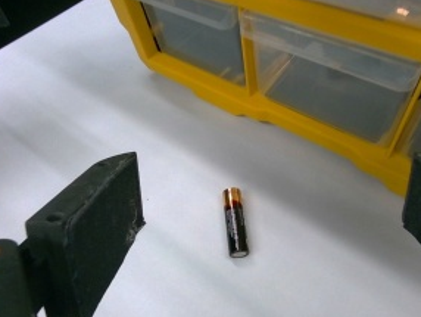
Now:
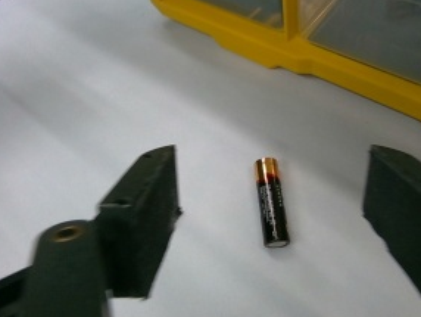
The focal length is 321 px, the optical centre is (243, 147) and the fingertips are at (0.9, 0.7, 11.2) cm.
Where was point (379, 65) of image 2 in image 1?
[316, 117]
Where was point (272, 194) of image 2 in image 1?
[235, 216]
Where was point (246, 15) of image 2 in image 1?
[217, 74]
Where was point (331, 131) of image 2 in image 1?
[284, 167]
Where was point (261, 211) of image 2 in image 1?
[227, 229]
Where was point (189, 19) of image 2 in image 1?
[171, 75]
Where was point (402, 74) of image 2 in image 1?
[334, 124]
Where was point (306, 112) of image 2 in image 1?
[265, 152]
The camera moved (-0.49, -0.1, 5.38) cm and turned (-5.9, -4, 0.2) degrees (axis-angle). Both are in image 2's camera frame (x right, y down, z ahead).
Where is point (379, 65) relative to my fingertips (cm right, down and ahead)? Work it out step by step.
In image 1: (316, 117)
Lens distortion: small
Without the rotation = (316, 117) rotated by (5.9, 4, -0.2) degrees = (341, 82)
Disparity in x = 341 - 379 = -38 px
Pixels from centre = 341 - 243 = 98 px
Depth = (focal length * move right - pixels from centre * move ahead) / disparity = (321 * (-0.49) - 98 * 5.38) / (-38) = (-157.29 - 527.24) / (-38) = -684.53 / (-38) = 18.0 cm
Right of the camera = (x - centre x) * depth / focal length = (379 - 243) * 18.0 / 321 = 7.6 cm
Down from the camera = (y - centre y) * depth / focal length = (65 - 147) * 18.0 / 321 = -4.6 cm
Offset = (right, down, depth) - fingertips = (7.6, -4.6, 18.0) - (0.9, 0.7, 11.2) = (6.7, -5.3, 6.8) cm
Between the fingers? no
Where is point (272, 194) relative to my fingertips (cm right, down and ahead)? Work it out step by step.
In image 1: (235, 216)
Lens distortion: small
Without the rotation = (235, 216) rotated by (5.9, 4, -0.2) degrees = (258, 182)
Disparity in x = 258 - 272 = -14 px
Pixels from centre = 258 - 243 = 15 px
Depth = (focal length * move right - pixels from centre * move ahead) / disparity = (321 * (-0.49) - 15 * 5.38) / (-14) = (-157.29 - 80.7) / (-14) = -237.99 / (-14) = 17.0 cm
Right of the camera = (x - centre x) * depth / focal length = (272 - 243) * 17.0 / 321 = 1.5 cm
Down from the camera = (y - centre y) * depth / focal length = (194 - 147) * 17.0 / 321 = 2.5 cm
Offset = (right, down, depth) - fingertips = (1.5, 2.5, 17.0) - (0.9, 0.7, 11.2) = (0.6, 1.8, 5.8) cm
Between the fingers? no
